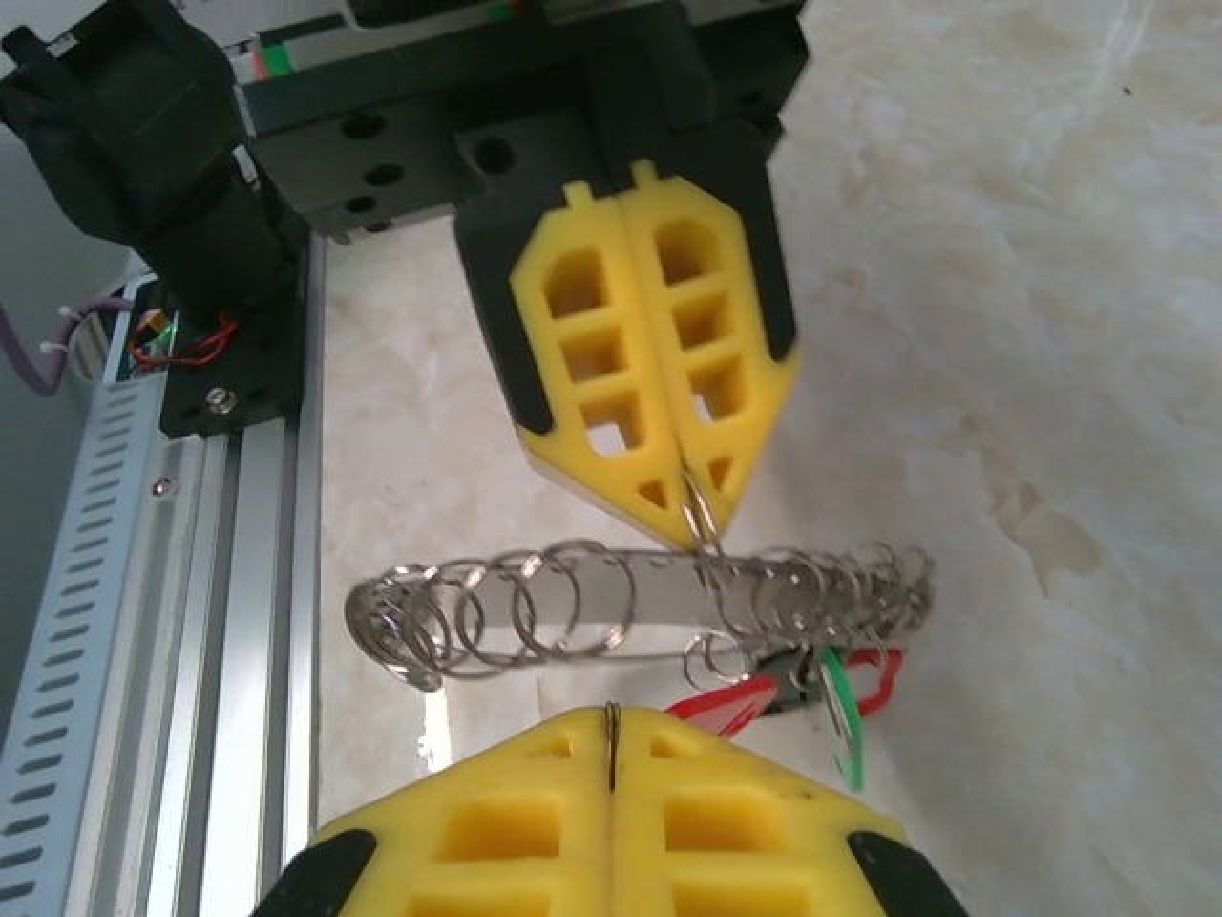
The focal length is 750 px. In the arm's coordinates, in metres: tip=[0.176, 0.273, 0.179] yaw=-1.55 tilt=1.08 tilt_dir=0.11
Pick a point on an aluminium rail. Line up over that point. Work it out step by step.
Aluminium rail: at (174, 575)
Spot straight below the gripper: (705, 896)
Gap right in the image ≈ -0.221 m
Gap up in the image ≈ 0.128 m
Image right, in the arm's axes = (cos(yaw), sin(yaw)) = (cos(-1.55), sin(-1.55)) = (0.021, -1.000)
Image up, in the arm's axes = (-sin(yaw), cos(yaw)) = (1.000, 0.021)
Move = gap right * image right + gap up * image up = -0.221 * (0.021, -1.000) + 0.128 * (1.000, 0.021) = (0.123, 0.224) m
Target = tip + move = (0.176, 0.273) + (0.123, 0.224) = (0.299, 0.497) m
Distance to move = sqrt(0.123^2 + 0.224^2) = 0.256 m
Lined up before moving (within 0.02 m)? 0.256 >= 0.02, so no
